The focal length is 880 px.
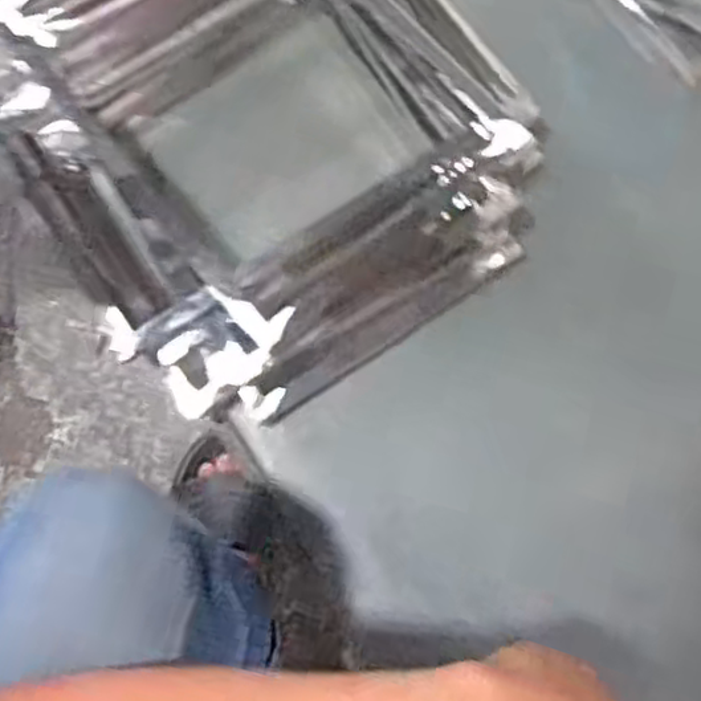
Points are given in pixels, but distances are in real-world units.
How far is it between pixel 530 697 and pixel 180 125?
1.800 feet

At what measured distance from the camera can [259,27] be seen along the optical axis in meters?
0.76

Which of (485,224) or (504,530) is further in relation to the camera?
(504,530)

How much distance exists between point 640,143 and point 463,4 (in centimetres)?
21.3

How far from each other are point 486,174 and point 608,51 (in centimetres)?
23.7

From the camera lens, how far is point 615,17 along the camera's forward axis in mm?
793

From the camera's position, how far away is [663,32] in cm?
78.1

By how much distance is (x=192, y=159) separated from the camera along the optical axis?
76.8 cm

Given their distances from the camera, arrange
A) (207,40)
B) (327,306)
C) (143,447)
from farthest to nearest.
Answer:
1. (143,447)
2. (207,40)
3. (327,306)

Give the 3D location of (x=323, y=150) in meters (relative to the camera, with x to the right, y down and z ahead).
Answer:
(-0.024, -0.184, 0.786)

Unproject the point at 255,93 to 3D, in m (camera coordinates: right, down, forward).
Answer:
(-0.087, -0.235, 0.774)

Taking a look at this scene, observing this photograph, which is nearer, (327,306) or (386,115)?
(327,306)

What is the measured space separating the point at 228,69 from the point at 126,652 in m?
0.53

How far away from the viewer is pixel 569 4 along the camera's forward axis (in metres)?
0.80

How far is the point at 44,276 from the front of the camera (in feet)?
3.09

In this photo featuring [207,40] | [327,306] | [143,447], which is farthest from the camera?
[143,447]

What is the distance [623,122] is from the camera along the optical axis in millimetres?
791

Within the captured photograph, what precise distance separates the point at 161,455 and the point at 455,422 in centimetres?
32.1

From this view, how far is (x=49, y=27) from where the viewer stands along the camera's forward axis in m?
0.68

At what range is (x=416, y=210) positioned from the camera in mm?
657

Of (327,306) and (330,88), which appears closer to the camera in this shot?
(327,306)

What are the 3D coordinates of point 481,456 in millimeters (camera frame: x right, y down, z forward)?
(114, 89, 787)

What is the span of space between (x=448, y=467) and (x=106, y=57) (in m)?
0.46
